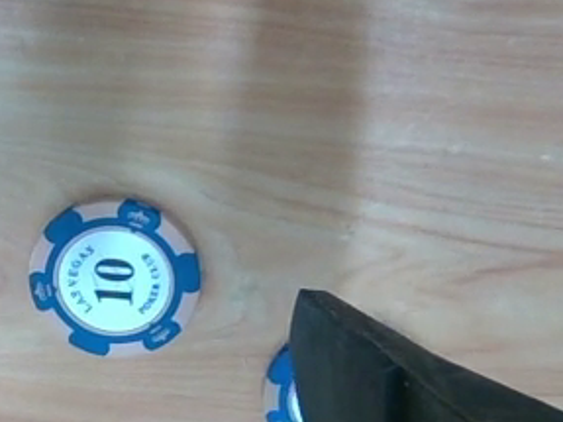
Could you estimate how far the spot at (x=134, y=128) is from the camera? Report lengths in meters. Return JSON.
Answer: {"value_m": 0.184}
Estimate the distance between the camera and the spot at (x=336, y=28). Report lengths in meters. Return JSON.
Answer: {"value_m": 0.181}
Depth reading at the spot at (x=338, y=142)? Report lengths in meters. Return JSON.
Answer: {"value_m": 0.189}
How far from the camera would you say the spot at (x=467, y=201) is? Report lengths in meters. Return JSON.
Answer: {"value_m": 0.197}
